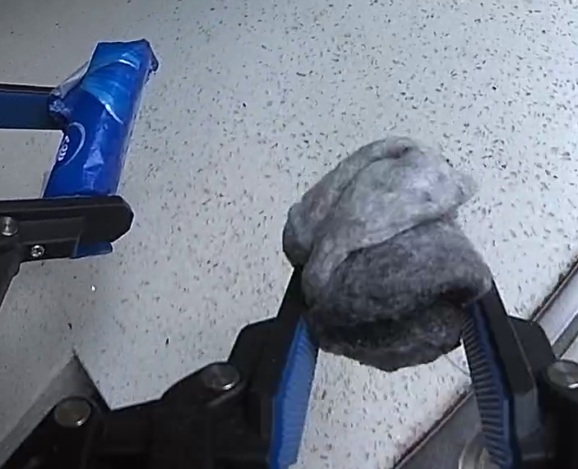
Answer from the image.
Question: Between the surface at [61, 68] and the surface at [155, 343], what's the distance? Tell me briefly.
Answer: roughly 22 centimeters

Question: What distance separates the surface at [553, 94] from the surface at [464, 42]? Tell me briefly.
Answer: About 6 centimeters.

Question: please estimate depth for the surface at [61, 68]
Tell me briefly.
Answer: About 34 centimeters from the camera.

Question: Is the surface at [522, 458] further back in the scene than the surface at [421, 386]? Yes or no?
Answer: no

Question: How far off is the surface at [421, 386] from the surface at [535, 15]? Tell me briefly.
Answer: approx 20 centimeters

